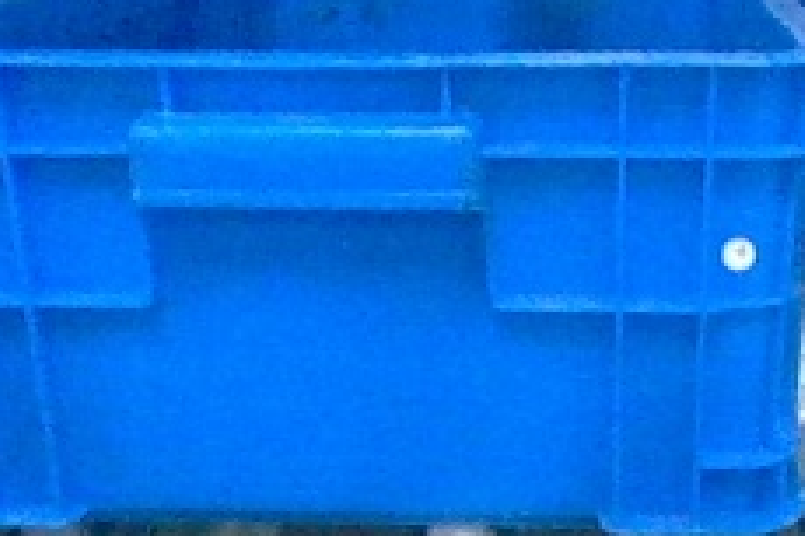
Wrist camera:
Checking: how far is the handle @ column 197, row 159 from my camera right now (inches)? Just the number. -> 16.1
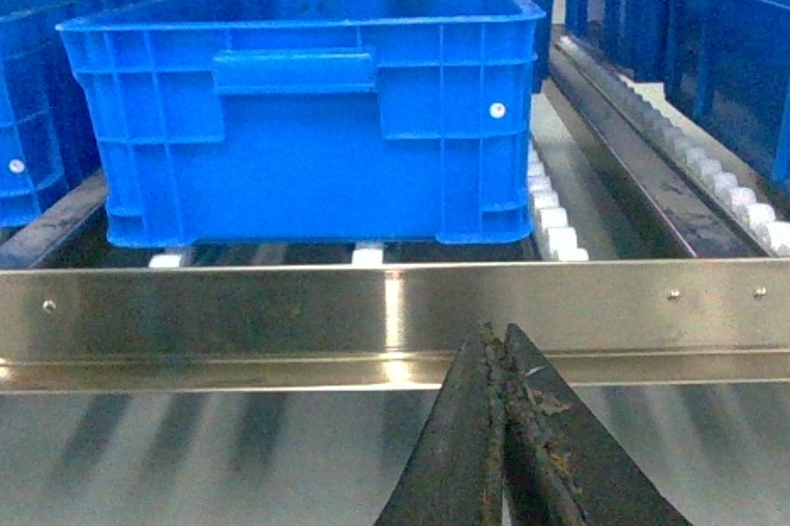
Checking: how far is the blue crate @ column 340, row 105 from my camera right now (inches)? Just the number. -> 17.6
